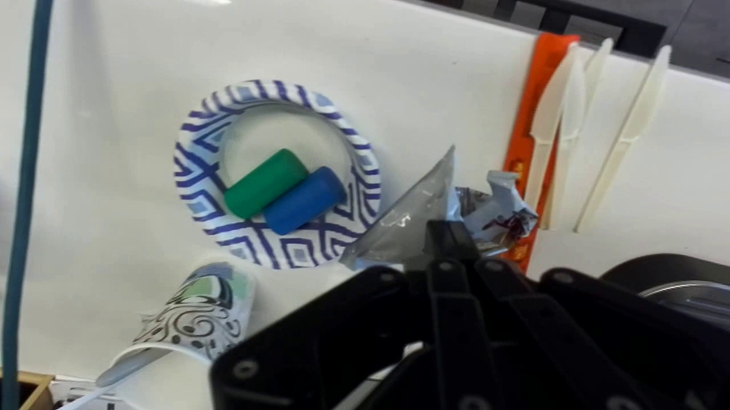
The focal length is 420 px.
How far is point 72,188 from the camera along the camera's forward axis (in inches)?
14.00

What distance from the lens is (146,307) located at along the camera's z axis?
0.429m

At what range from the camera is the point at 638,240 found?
0.354m

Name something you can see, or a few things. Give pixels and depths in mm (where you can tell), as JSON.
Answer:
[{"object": "dark teal cable", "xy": [24, 205]}, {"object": "green cylinder", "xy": [265, 183], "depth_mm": 311}, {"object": "blue cylinder", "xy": [305, 200], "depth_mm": 317}, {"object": "orange patterned strip", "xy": [526, 108], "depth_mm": 296}]

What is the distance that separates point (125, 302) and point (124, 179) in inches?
5.84

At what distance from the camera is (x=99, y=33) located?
29.0cm

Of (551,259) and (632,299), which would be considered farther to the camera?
(551,259)

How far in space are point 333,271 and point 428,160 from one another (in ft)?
0.464

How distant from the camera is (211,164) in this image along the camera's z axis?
32.0 cm

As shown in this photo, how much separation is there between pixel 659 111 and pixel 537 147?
0.087 m

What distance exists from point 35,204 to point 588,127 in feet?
1.505

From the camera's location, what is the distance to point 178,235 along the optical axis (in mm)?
376

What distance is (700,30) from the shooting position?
1.013 meters

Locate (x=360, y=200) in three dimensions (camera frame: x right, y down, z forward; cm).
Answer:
(-0.6, -0.5, 31.5)

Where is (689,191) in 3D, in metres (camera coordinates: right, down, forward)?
(0.251, -0.012, 0.327)

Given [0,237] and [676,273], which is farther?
[0,237]

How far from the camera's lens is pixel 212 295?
13.37 inches

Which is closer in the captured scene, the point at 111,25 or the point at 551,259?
the point at 111,25
